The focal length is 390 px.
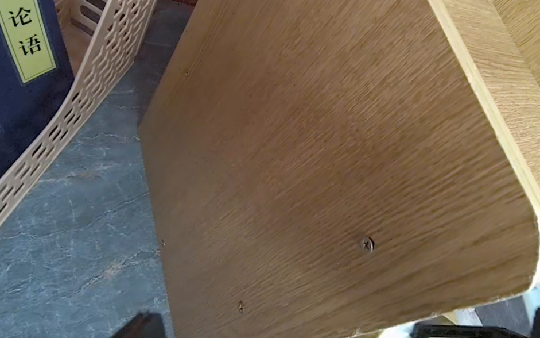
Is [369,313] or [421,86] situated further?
[369,313]

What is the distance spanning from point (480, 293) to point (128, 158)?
428 millimetres

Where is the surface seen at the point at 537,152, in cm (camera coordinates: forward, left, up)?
(30.4, -23.7, 1.2)

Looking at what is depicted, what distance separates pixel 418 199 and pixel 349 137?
0.161 feet

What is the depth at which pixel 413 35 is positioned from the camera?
0.493 ft

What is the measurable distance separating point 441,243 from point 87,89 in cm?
37.8

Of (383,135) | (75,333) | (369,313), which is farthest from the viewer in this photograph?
(75,333)

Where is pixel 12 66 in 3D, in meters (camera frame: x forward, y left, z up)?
(0.377, 0.214, 0.087)

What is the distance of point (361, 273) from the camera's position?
196 mm

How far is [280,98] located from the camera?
24.2 cm

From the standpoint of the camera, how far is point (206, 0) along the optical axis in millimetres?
320

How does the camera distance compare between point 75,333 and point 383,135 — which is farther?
point 75,333

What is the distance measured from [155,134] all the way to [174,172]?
0.216 ft

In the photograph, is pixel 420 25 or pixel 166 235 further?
pixel 166 235

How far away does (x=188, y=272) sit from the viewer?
1.322ft

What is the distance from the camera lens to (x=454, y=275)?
0.486 feet

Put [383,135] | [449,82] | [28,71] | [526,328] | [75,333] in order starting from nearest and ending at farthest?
1. [449,82]
2. [383,135]
3. [28,71]
4. [75,333]
5. [526,328]

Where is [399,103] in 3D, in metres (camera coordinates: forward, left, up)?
(0.162, -0.058, 0.027)

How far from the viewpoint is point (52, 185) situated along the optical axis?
451mm

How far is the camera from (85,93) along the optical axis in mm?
427

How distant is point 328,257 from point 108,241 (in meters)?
0.30

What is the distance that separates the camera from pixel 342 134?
197 mm

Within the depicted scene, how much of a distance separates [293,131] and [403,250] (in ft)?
0.32
